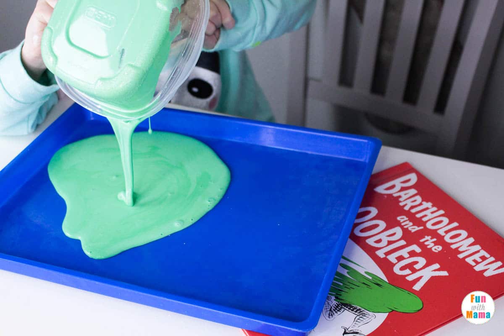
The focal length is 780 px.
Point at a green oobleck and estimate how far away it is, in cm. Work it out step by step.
Location: (156, 190)
Endpoints: (66, 200), (229, 173)
Size in pixels = √((229 - 66)² + (200 - 173)²) = 165 px
Real size ≈ 20.0 cm
Depth = focal length × real size / size in pixels = 780 × 20.0 / 165 = 94.5 cm
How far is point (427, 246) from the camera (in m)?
0.865
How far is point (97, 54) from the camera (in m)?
0.774
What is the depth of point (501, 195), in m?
0.929
